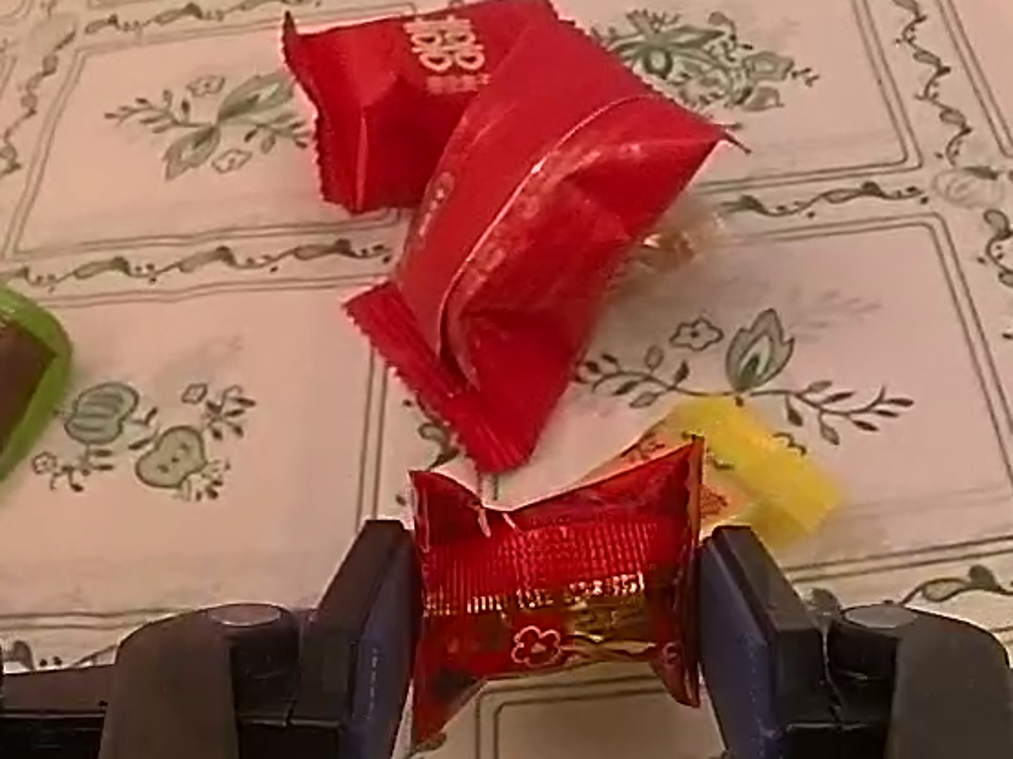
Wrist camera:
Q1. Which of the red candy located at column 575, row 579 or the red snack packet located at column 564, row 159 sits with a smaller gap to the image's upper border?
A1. the red snack packet

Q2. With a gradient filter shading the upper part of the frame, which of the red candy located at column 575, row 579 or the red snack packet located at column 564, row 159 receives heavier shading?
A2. the red snack packet

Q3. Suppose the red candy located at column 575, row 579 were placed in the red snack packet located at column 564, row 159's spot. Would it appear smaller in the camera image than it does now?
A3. yes

